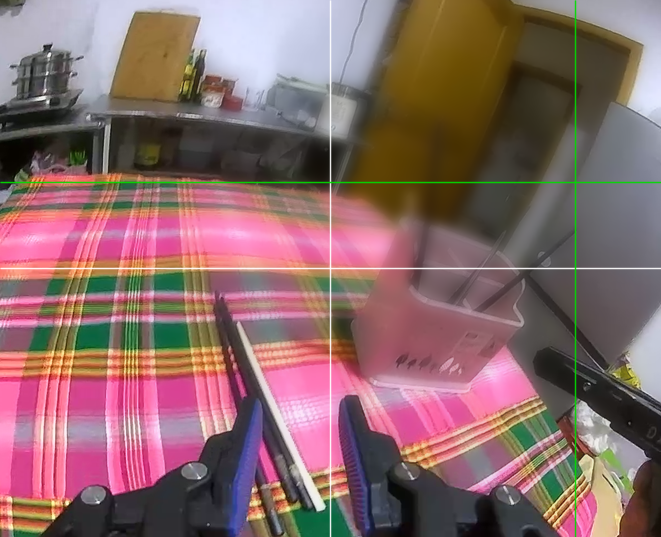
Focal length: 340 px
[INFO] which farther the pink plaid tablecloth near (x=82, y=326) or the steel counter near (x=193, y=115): the steel counter
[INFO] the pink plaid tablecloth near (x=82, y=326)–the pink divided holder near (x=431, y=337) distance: 327 mm
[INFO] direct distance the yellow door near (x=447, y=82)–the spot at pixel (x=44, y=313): 1883 mm
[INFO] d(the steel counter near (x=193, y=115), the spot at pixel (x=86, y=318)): 1050 mm
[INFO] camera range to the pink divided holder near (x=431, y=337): 300 mm
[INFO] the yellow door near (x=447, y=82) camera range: 1536 mm
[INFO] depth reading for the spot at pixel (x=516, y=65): 2540 mm
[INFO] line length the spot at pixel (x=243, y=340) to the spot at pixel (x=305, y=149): 1564 mm
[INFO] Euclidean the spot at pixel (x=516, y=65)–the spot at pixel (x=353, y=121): 2504 mm
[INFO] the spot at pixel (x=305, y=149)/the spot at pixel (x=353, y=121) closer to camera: the spot at pixel (x=353, y=121)
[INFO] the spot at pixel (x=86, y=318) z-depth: 262 mm
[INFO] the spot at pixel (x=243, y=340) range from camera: 311 mm
